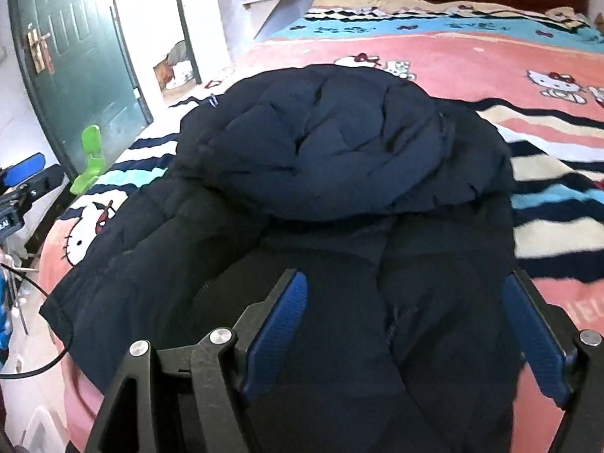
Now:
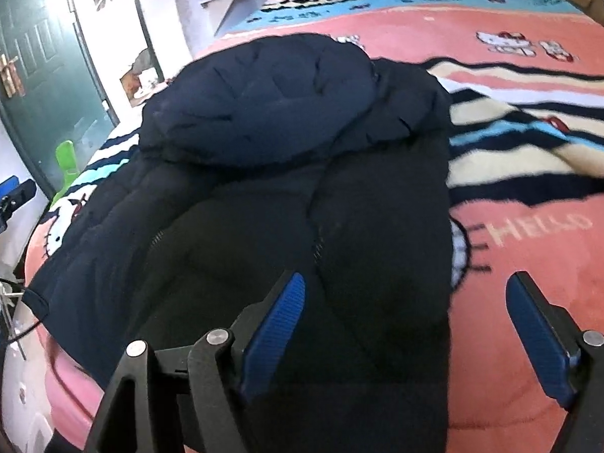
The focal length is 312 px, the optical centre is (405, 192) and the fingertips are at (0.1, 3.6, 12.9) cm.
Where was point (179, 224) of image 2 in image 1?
[227, 277]
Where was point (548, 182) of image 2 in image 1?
[603, 258]
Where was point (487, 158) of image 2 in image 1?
[548, 230]
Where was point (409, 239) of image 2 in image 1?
[486, 329]
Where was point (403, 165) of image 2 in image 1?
[472, 237]
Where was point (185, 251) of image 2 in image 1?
[234, 306]
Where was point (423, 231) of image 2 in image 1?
[498, 319]
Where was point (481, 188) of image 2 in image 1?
[542, 262]
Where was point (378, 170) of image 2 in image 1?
[447, 242]
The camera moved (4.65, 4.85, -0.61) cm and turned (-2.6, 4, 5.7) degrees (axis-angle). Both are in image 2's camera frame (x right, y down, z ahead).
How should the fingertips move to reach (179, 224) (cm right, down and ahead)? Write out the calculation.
Same point in image 1: (227, 277)
Lens distortion: too large to triangulate
Depth ≈ 21.5 cm
Right of the camera ≈ -19.4 cm
Down from the camera ≈ 2.8 cm
Offset = (right, down, depth) - fingertips = (-19.4, 2.8, 21.5) - (0.1, 3.6, 12.9) = (-19.5, -0.8, 8.6) cm
Between the fingers? no
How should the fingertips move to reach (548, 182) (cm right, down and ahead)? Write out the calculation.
Same point in image 1: (603, 258)
Lens distortion: too large to triangulate
Depth ≈ 30.3 cm
Right of the camera ≈ 15.0 cm
Down from the camera ≈ -1.0 cm
Offset = (right, down, depth) - fingertips = (15.0, -1.0, 30.3) - (0.1, 3.6, 12.9) = (14.9, -4.6, 17.4) cm
Between the fingers? no
